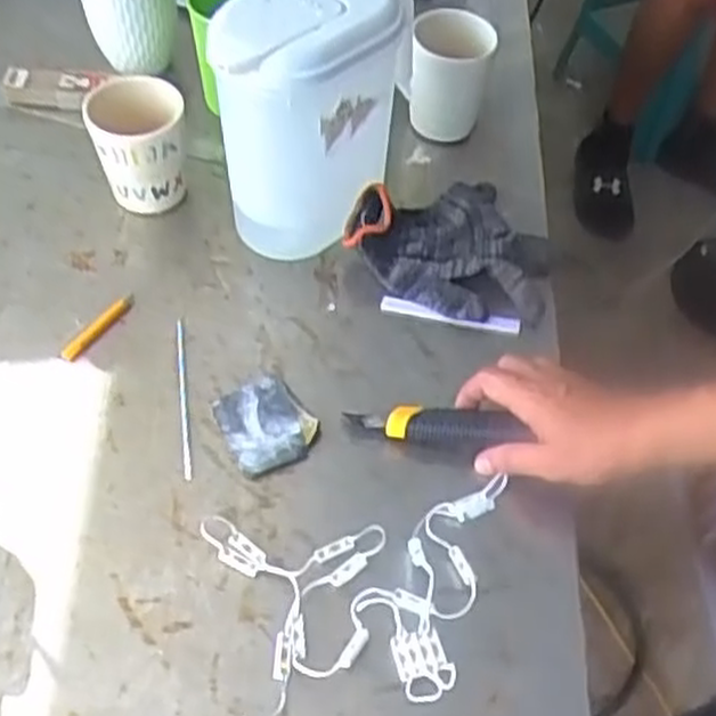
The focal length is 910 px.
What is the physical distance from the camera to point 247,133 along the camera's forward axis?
2.198 ft

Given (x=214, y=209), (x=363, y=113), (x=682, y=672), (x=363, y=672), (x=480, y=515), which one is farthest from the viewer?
(x=682, y=672)

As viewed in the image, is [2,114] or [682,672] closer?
[2,114]

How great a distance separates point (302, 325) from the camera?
713mm

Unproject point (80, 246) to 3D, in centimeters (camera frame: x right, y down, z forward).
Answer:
(-22.8, -9.0, 76.8)

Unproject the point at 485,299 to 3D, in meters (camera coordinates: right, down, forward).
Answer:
(0.101, -0.046, 0.716)

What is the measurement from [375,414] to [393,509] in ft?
0.254

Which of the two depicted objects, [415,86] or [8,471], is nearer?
[8,471]

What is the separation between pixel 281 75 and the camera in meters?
0.610

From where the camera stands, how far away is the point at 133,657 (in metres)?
0.544

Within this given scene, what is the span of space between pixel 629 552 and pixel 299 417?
766mm

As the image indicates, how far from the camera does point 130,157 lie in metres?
0.740

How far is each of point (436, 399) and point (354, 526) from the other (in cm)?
12.3

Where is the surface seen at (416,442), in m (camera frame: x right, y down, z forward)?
(0.042, 0.060, 0.637)

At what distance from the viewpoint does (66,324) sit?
713 millimetres

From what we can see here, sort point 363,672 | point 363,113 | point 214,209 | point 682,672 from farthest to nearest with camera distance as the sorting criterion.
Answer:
point 682,672, point 214,209, point 363,113, point 363,672

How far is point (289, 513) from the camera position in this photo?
1.976 feet

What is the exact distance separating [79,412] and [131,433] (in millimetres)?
42

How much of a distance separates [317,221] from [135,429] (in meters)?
0.221

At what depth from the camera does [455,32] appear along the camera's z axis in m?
0.809

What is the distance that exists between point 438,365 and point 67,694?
0.341 metres

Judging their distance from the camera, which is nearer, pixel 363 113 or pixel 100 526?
pixel 100 526

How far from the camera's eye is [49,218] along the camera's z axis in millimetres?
785
